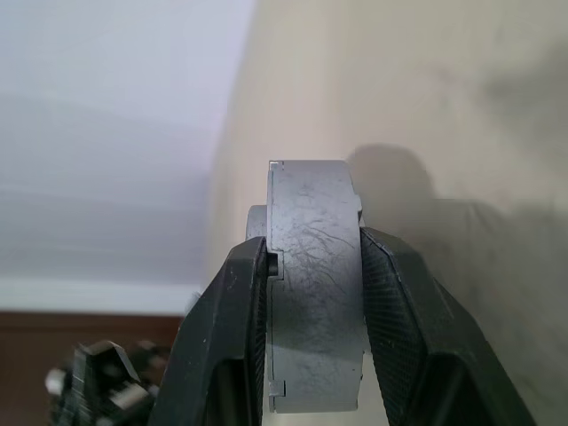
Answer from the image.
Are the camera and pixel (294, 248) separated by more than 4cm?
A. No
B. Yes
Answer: B
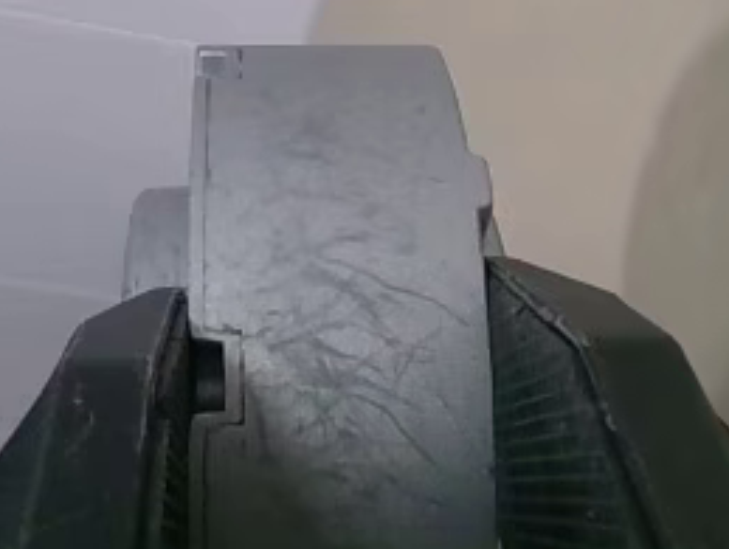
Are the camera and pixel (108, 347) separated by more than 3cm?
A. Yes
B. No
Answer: A
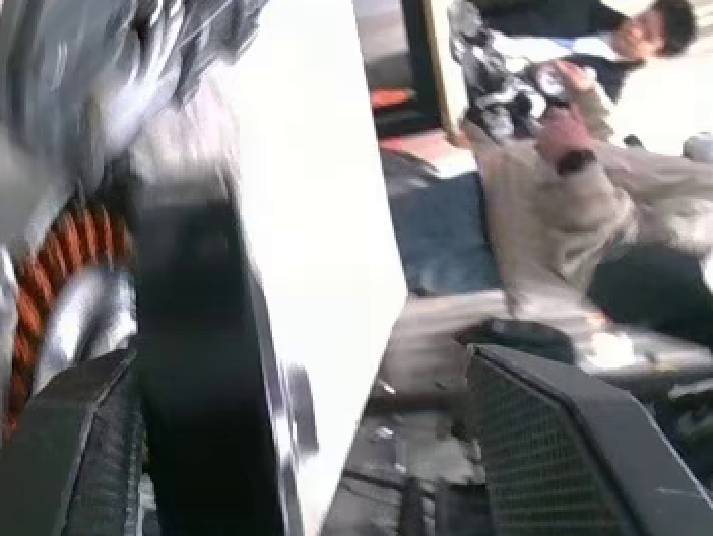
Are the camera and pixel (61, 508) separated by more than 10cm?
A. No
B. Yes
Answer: A
